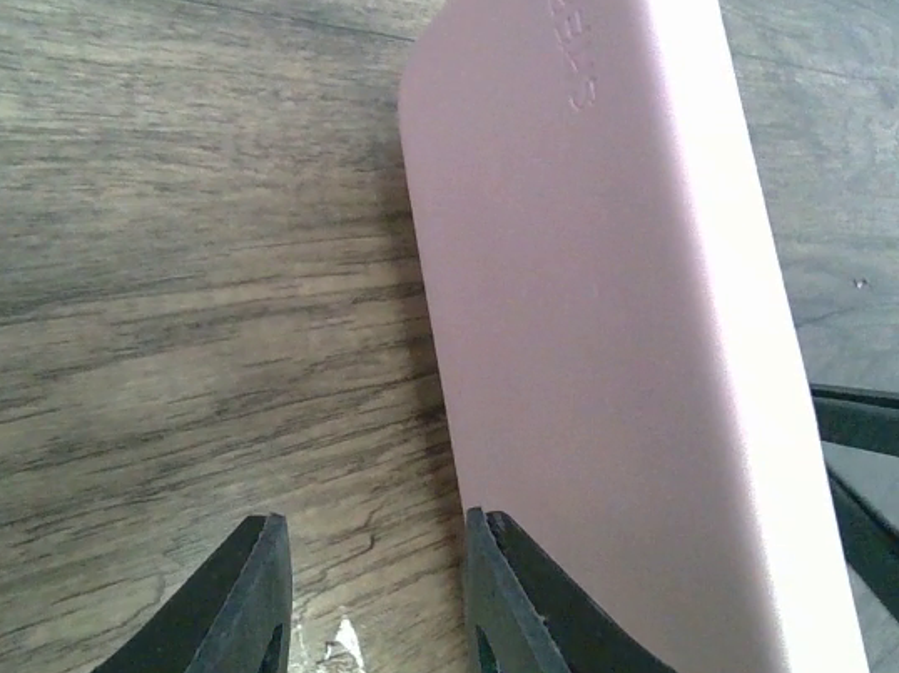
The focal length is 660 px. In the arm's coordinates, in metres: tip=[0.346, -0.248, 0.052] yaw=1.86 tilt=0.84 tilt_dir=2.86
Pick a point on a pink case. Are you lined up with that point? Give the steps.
Pink case: at (629, 406)
Spot straight below the gripper: (268, 532)
Error right in the image ~ 0.012 m
Error up in the image ~ 0.018 m
Image right, in the arm's axes = (cos(yaw), sin(yaw)) = (cos(1.86), sin(1.86)) = (-0.285, 0.958)
Image up, in the arm's axes = (-sin(yaw), cos(yaw)) = (-0.958, -0.285)
Move = error right * image right + error up * image up = 0.012 * (-0.285, 0.958) + 0.018 * (-0.958, -0.285) = (-0.021, 0.006) m
Goal = tip + move = (0.346, -0.248) + (-0.021, 0.006) = (0.325, -0.242) m
Length of the move = sqrt((-0.021)**2 + 0.006**2) = 0.022 m
Lined up (within 0.02 m)? 0.022 >= 0.02, so no
